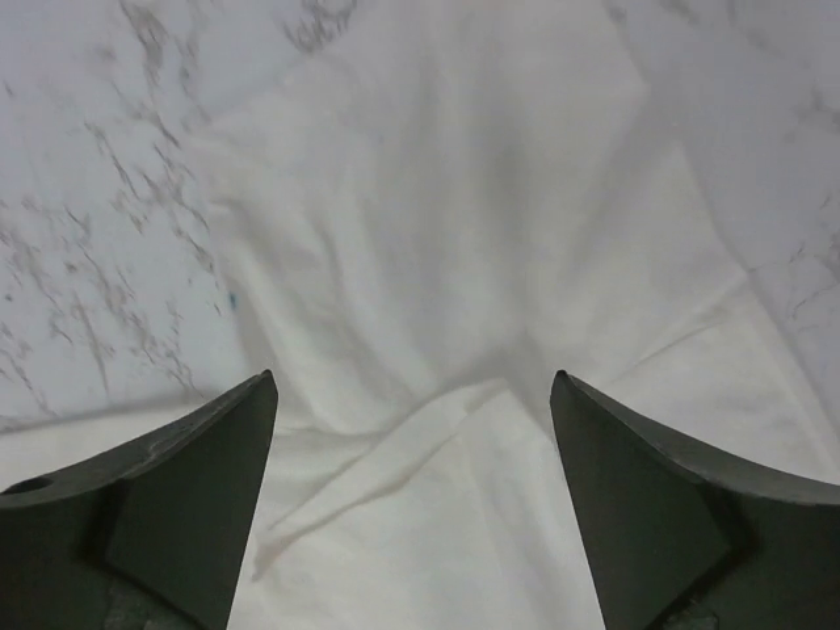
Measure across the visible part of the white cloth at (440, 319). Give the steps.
Actual size ≈ 22.8 cm
Edges: (243, 336), (751, 293)
Apparent size = √((751 - 243)² + (336 - 293)²) = 510 px
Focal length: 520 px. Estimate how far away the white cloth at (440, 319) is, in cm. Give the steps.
Distance = focal length × actual size / apparent size = 520 × 22.8 / 510 = 23.2 cm
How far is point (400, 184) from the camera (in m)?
0.223
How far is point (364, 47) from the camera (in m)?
0.214
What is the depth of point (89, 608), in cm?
6.8
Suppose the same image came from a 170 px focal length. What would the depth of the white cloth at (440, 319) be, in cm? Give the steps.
Distance = focal length × actual size / apparent size = 170 × 22.8 / 510 = 7.6 cm
